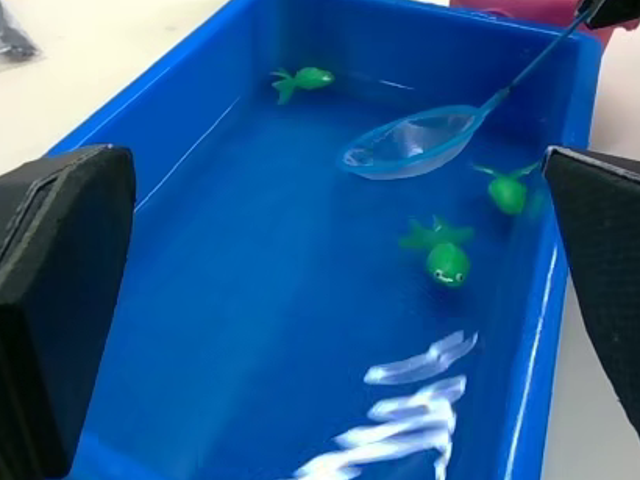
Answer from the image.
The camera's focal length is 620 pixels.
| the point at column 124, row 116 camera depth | 240 millimetres. |
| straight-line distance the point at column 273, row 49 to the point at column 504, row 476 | 267 millimetres. |
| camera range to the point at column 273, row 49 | 348 millimetres. |
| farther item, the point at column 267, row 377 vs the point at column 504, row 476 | The point at column 267, row 377. |
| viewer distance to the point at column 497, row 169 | 309 millimetres. |
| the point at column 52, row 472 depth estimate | 70 millimetres. |
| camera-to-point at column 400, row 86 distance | 339 millimetres. |
